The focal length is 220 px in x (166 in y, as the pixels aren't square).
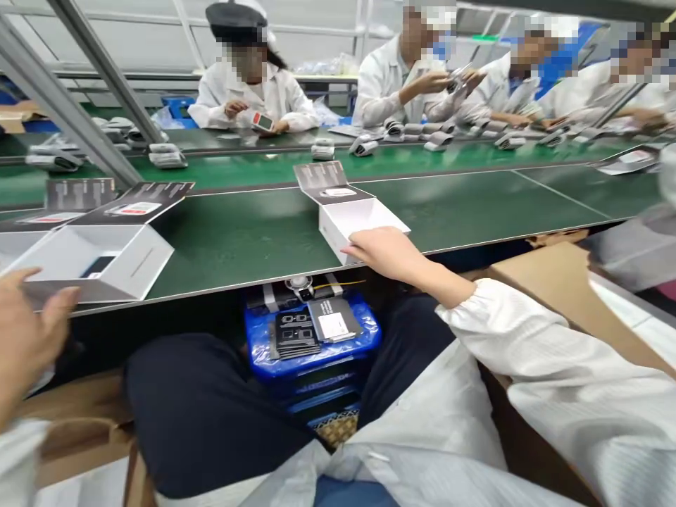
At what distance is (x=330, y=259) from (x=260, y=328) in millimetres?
280

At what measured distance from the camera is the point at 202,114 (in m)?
0.87

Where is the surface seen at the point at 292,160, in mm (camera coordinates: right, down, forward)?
(-258, -696, 1222)

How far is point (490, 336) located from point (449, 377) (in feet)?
0.58

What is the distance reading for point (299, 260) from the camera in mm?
400

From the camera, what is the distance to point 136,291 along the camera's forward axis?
31.5cm

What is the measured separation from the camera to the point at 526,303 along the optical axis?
251 millimetres

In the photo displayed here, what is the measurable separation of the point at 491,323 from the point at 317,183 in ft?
1.50

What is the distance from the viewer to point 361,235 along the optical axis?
333 mm

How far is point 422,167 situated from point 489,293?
1.18m

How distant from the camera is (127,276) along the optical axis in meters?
0.30

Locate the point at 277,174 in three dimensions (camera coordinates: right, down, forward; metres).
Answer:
(-0.287, -0.496, 1.022)

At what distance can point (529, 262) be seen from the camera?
15.50 inches

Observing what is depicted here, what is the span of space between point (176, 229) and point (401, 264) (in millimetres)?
455

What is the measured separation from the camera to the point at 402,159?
1255mm

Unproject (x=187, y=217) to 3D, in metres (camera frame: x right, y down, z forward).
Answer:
(-0.337, -0.107, 0.479)

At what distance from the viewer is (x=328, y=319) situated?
1.515ft
